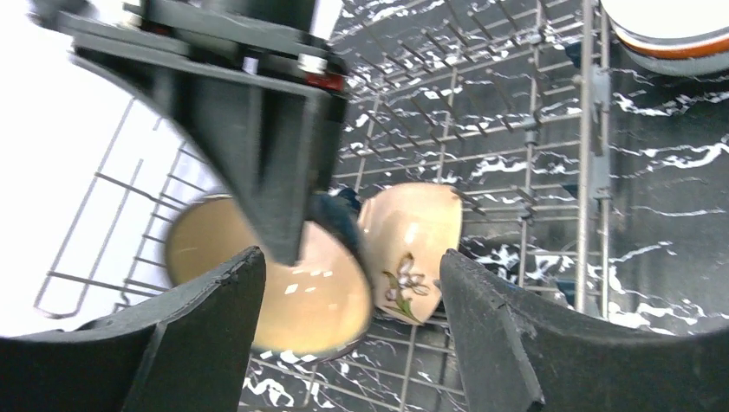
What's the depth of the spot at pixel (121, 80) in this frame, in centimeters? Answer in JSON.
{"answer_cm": 14.2}
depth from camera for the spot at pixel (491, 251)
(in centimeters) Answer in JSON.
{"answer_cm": 35.9}
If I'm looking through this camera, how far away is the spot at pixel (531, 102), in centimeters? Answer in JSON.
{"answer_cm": 40.3}
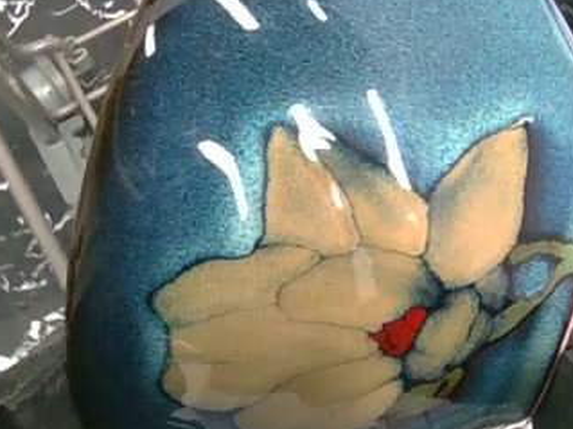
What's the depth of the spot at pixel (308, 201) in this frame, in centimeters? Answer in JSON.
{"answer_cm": 10.0}
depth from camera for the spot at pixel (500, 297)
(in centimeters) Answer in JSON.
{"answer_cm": 11.0}
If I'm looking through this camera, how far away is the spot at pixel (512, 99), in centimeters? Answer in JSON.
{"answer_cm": 10.5}
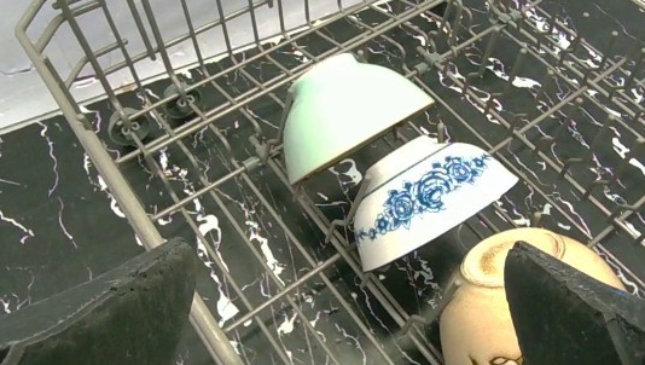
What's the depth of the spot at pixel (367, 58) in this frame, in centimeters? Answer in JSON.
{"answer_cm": 54.6}
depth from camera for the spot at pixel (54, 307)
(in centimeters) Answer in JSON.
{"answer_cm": 9.7}
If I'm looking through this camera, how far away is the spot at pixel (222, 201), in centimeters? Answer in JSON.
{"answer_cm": 45.3}
